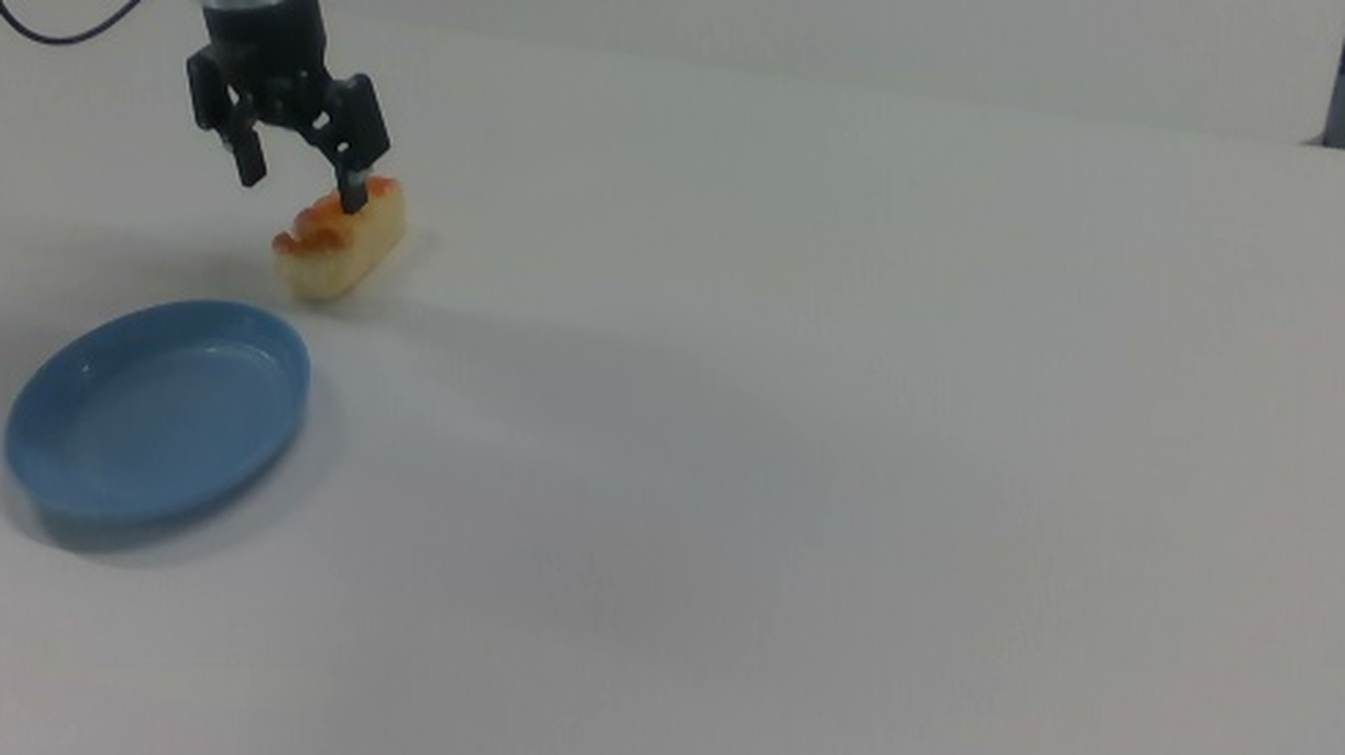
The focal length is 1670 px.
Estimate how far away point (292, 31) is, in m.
1.068
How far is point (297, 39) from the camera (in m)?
1.073
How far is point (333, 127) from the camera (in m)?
1.114
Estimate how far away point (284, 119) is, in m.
1.120
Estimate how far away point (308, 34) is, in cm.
107.9
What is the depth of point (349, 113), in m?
1.080
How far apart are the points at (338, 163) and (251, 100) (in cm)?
7.3
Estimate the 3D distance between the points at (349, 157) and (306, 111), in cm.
4.3
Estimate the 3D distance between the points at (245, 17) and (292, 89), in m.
0.066
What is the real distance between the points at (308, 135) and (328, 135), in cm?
1.3
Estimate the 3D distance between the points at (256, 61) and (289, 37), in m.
0.027
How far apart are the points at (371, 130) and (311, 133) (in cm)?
4.0
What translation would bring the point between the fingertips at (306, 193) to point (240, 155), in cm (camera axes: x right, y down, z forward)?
-4.6, -2.7, 0.0
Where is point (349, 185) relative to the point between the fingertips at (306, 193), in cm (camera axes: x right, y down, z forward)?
3.6, -0.7, -4.1
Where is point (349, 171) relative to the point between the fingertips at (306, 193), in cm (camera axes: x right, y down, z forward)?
3.7, -1.7, -4.9
